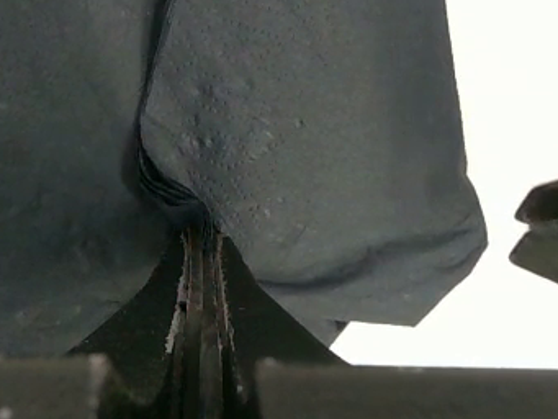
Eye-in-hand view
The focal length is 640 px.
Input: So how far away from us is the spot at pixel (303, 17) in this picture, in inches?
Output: 5.7 in
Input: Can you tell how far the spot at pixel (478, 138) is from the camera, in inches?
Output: 7.5 in
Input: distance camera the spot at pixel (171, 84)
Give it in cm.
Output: 13.8 cm
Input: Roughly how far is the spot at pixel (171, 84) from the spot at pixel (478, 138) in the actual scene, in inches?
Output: 3.8 in
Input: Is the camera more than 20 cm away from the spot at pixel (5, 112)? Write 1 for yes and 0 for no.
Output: 0
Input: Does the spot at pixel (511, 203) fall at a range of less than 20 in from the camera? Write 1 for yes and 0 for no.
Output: 1
